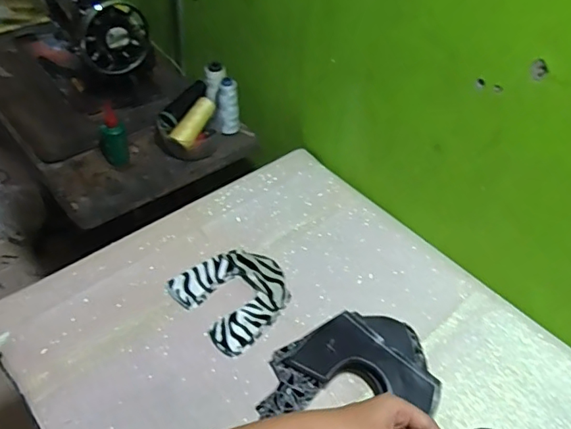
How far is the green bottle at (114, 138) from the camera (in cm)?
93.2
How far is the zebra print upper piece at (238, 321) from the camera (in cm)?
74.8
